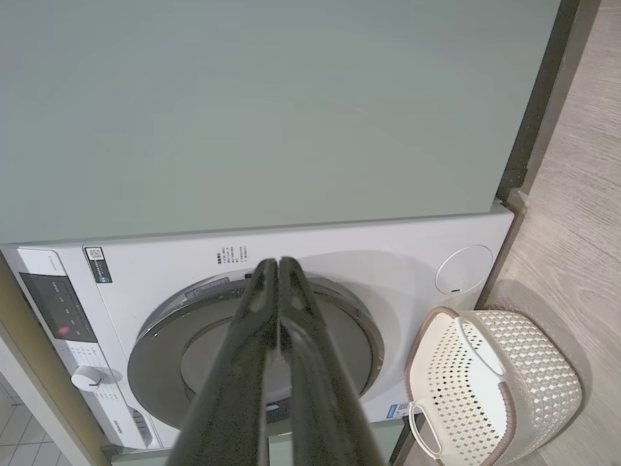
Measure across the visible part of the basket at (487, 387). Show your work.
Physical size ≈ 32.0 cm
Opposite edges: (406, 387), (582, 387)
Size in pixels = 582 - 406 = 176 px
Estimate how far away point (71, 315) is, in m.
0.519
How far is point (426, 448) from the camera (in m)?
0.615
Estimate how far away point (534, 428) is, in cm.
43.0
